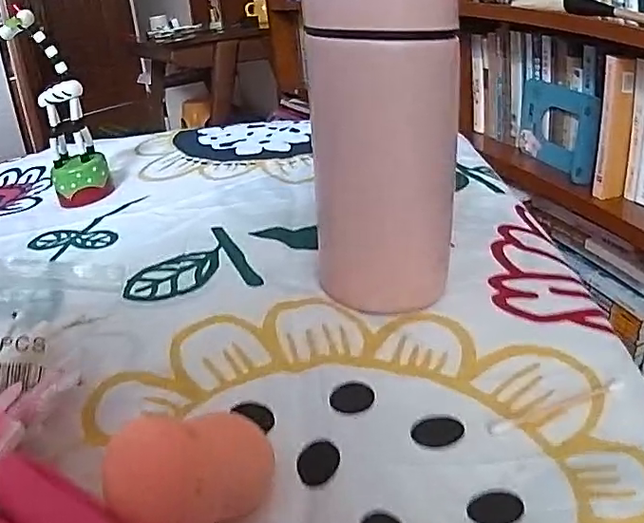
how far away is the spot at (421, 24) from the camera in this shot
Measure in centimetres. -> ~20.8 cm
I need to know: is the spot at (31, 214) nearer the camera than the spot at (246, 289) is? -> No
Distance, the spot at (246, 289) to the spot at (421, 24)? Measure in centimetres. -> ~15.6 cm
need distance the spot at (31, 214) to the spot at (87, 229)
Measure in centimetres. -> ~8.0 cm
